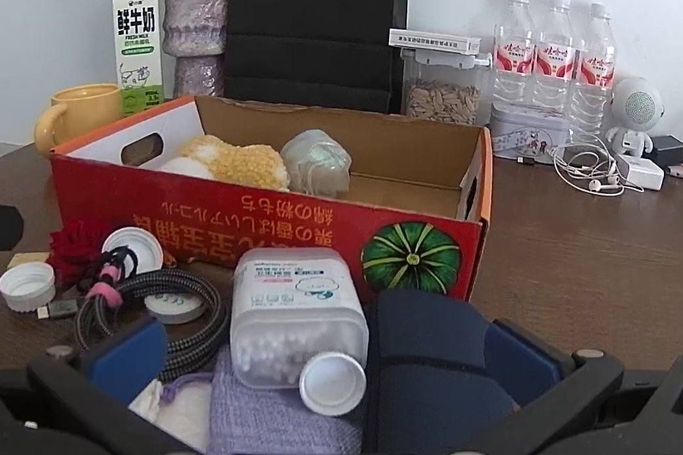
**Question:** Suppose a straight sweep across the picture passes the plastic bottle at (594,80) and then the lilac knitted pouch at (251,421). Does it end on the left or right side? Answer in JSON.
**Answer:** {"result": "left"}

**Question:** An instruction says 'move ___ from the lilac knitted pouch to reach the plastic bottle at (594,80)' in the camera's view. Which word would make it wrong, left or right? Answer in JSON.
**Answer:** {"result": "left"}

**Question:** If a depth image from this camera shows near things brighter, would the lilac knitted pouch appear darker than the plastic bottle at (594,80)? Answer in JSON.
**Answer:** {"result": "no"}

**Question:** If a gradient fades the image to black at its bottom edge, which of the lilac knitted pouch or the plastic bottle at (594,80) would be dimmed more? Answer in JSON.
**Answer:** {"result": "the lilac knitted pouch"}

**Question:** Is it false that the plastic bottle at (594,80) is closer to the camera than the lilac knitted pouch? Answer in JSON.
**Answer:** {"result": "yes"}

